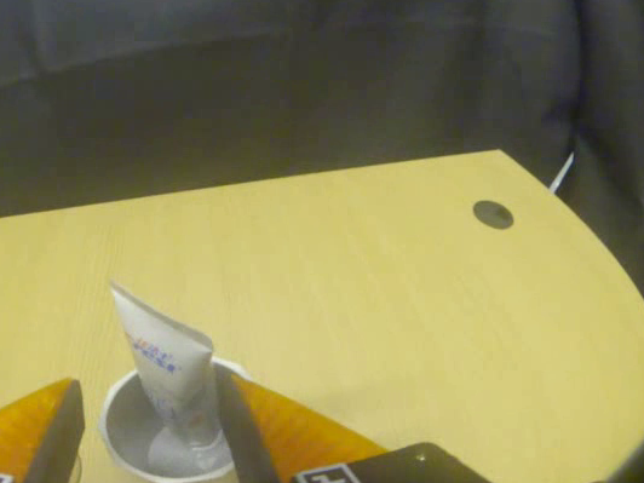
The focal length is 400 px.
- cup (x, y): x=137, y=441
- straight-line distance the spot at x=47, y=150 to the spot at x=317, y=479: 50.3 cm
